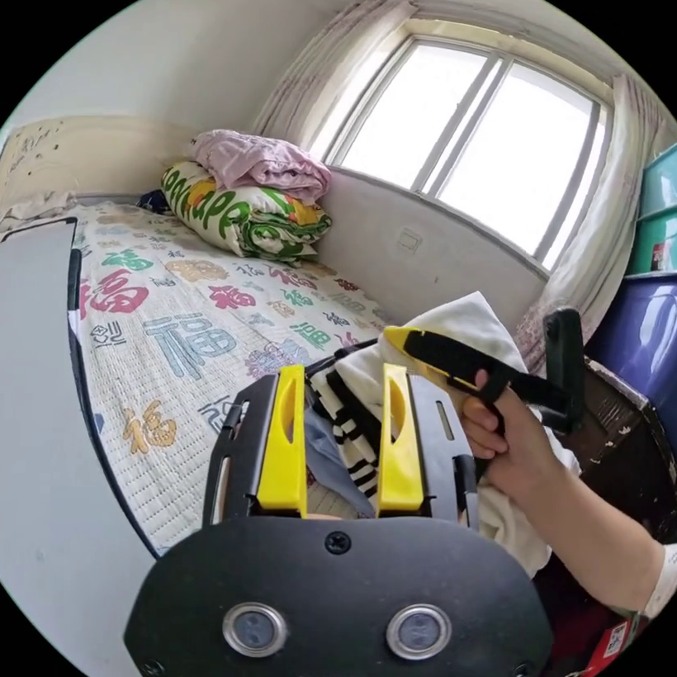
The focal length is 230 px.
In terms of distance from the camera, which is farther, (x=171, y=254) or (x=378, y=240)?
(x=378, y=240)

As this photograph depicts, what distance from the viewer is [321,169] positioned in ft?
4.326

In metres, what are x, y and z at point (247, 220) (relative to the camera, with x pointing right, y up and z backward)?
(-0.468, 0.614, -1.075)

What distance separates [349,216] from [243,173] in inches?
30.38

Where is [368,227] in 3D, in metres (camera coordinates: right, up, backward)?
(0.200, 0.755, -1.481)

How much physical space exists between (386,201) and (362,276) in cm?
54.2

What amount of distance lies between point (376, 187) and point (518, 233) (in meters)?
1.042

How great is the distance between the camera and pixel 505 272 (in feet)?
3.624

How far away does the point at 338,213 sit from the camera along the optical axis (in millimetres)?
1561

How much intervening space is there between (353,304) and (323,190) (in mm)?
892

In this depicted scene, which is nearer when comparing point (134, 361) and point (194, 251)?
point (134, 361)

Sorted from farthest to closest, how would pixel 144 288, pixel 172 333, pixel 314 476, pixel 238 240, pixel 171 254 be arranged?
pixel 238 240
pixel 171 254
pixel 144 288
pixel 172 333
pixel 314 476

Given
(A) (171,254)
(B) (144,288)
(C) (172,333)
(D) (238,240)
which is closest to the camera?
(C) (172,333)

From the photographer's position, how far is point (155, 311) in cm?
48.6

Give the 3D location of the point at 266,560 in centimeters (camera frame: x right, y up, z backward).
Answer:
(-1.8, -5.2, -3.7)

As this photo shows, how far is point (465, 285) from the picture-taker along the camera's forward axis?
4.082ft

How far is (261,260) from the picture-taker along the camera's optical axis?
1268 millimetres

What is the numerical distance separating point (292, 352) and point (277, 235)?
0.950 metres

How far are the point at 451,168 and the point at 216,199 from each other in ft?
5.265

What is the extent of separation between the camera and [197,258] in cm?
91.2

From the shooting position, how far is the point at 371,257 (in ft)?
4.975

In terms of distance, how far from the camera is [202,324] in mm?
536

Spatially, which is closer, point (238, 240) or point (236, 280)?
point (236, 280)
